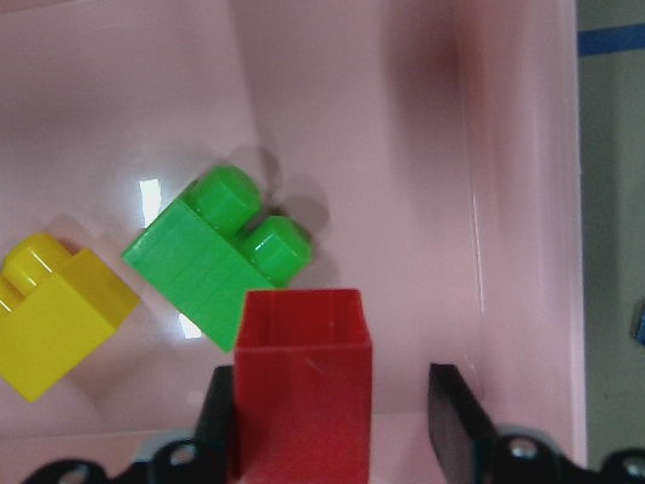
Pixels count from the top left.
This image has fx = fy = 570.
Looking at the fingertips, which is closer: the green block at 200,255 or the yellow block at 54,304?
the green block

